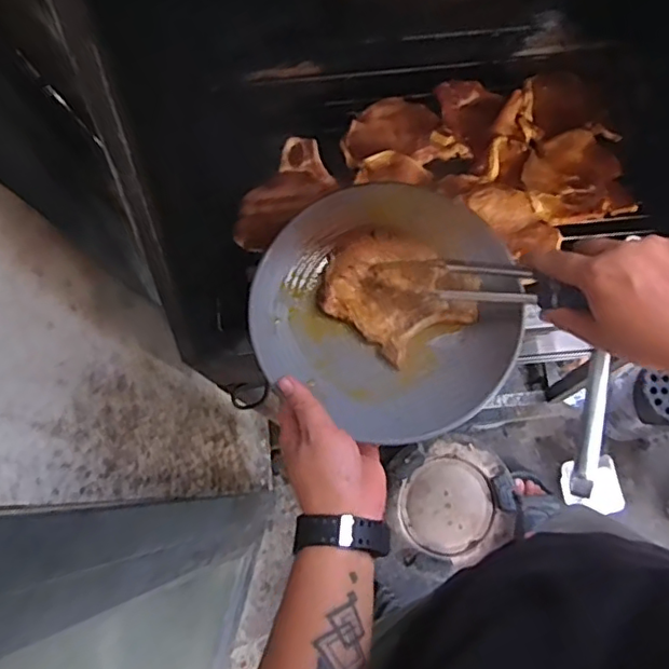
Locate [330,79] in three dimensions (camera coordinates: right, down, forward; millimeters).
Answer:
(-2, -343, 815)

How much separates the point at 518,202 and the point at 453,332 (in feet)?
0.811

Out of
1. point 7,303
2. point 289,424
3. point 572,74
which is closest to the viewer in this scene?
point 7,303

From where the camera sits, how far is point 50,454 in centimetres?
51.6

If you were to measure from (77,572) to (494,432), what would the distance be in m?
1.199

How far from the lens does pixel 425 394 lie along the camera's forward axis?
556 mm

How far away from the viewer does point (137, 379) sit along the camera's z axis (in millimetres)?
711

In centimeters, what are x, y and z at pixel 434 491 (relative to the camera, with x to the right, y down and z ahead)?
(20.3, 30.6, 122.2)

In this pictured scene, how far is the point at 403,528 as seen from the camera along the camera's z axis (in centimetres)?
122.9

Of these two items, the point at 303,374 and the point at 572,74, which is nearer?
the point at 303,374

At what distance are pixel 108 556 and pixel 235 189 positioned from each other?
0.426m

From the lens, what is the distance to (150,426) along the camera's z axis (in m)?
0.737

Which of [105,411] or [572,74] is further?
[572,74]

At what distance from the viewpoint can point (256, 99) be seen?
79.5 cm

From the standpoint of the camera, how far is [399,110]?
773 mm

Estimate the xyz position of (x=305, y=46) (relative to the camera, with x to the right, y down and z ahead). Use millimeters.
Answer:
(-33, -368, 777)

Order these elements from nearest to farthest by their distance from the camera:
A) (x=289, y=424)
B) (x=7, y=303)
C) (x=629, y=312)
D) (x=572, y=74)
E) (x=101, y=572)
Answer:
(x=629, y=312)
(x=7, y=303)
(x=289, y=424)
(x=101, y=572)
(x=572, y=74)

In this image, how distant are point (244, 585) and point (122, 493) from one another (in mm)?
708

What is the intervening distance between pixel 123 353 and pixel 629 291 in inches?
19.91

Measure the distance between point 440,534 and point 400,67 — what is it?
0.864 metres

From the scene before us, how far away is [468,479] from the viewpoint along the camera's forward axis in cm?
124.2

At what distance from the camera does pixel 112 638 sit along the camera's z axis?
1.355 m

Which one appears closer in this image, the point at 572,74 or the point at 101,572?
the point at 101,572
